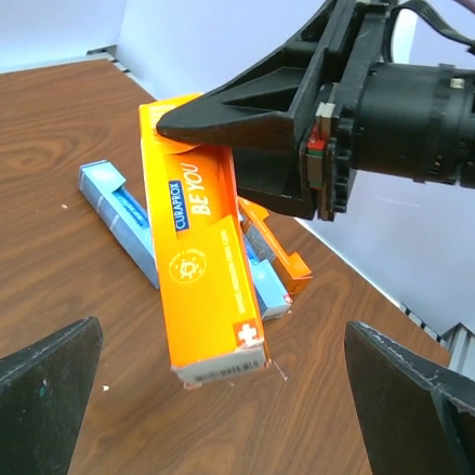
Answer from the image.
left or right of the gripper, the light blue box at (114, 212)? Left
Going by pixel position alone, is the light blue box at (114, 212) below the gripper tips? No
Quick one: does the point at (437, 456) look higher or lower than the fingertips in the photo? Lower
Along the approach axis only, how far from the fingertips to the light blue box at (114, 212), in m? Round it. 0.26 meters
